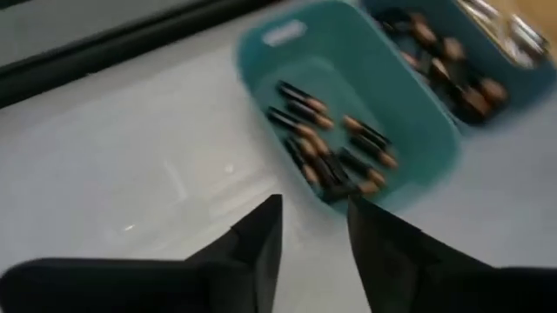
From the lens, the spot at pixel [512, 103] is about 22.8 cm away.
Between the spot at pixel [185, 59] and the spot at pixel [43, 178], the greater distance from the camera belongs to the spot at pixel [185, 59].
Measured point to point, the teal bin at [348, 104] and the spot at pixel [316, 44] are 5.8 cm apart.
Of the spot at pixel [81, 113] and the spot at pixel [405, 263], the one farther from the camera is the spot at pixel [81, 113].
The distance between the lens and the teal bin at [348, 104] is 24.4 cm.
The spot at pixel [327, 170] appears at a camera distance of 21.9 cm.
